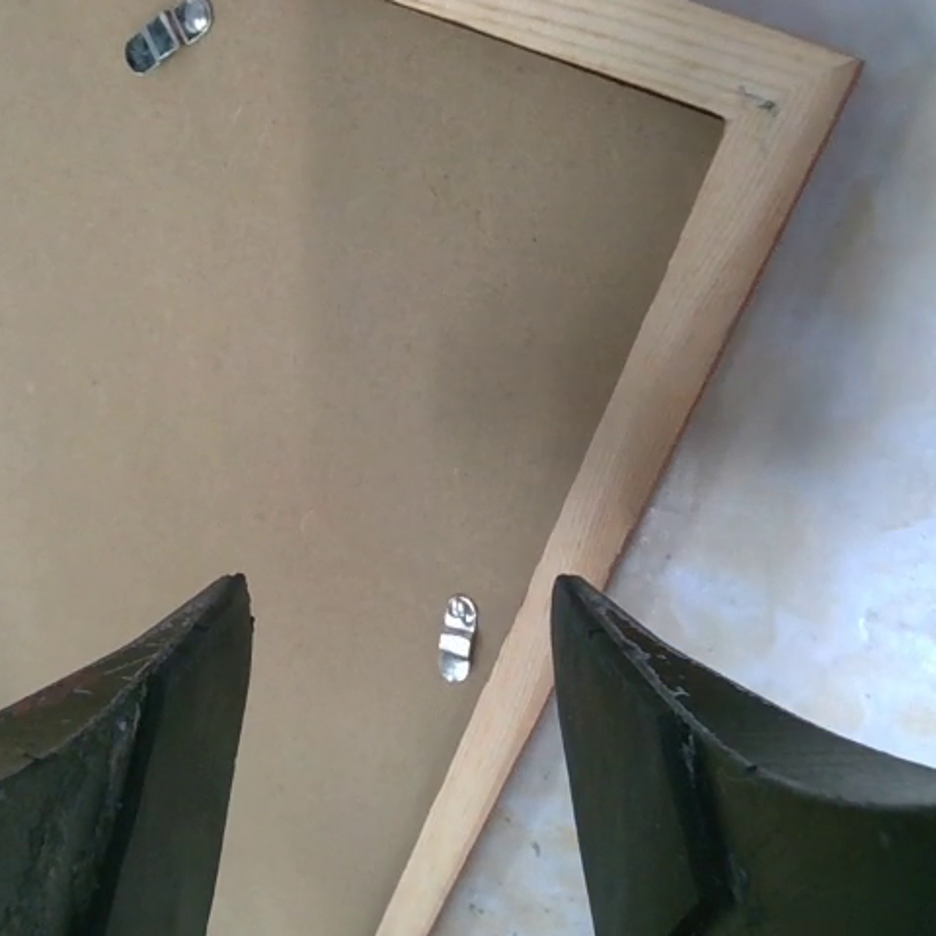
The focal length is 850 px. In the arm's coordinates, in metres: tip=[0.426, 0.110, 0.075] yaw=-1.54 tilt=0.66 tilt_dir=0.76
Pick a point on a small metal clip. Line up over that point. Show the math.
Small metal clip: at (461, 609)
Spot straight below the gripper: (502, 495)
Error right in the picture ≈ -0.010 m
Error up in the picture ≈ -0.034 m
Picture right, in the arm's axes = (cos(yaw), sin(yaw)) = (cos(-1.54), sin(-1.54)) = (0.031, -1.000)
Picture up, in the arm's axes = (-sin(yaw), cos(yaw)) = (1.000, 0.031)
Move = error right * picture right + error up * picture up = -0.010 * (0.031, -1.000) + (-0.034) * (1.000, 0.031) = (-0.034, 0.009) m
New position = tip + move = (0.426, 0.110) + (-0.034, 0.009) = (0.392, 0.119) m
Length of the move = sqrt((-0.034)^2 + 0.009^2) = 0.035 m
Lined up before moving (within 0.02 m)? 0.035 >= 0.02, so no
